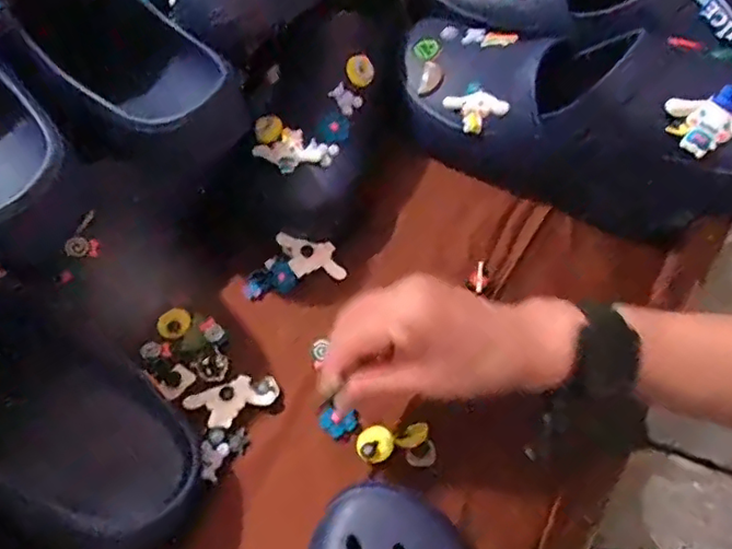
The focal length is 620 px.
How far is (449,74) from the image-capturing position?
20.43 inches

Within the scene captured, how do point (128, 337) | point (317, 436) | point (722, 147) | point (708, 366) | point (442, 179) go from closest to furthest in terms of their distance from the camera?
1. point (708, 366)
2. point (722, 147)
3. point (317, 436)
4. point (128, 337)
5. point (442, 179)

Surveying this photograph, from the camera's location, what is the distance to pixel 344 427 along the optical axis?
0.422 m

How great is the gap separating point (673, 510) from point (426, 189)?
0.657 m

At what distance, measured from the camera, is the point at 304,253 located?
494 mm

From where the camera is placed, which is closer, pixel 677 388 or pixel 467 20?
pixel 677 388

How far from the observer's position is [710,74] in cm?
38.8

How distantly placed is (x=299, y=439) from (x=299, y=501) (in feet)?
0.134

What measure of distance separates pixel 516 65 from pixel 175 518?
407 mm

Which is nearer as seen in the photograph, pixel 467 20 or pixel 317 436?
pixel 317 436

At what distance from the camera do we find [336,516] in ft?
1.148

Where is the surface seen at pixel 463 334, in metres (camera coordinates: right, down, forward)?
(0.053, 0.032, 0.336)

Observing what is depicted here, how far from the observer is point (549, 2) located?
0.509 meters

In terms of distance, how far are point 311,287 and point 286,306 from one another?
0.025 metres

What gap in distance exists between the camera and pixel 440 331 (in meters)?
0.334

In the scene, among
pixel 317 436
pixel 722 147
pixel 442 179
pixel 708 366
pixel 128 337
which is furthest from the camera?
pixel 442 179

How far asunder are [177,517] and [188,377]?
9.7 centimetres

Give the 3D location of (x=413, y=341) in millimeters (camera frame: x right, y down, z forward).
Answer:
(25, 36, 332)

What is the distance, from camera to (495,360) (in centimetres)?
33.3

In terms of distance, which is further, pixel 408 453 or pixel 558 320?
pixel 408 453

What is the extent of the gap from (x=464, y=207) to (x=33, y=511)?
36.6cm

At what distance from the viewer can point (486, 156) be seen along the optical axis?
50.2cm

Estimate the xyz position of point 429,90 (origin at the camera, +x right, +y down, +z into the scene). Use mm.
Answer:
(54, -156, 525)
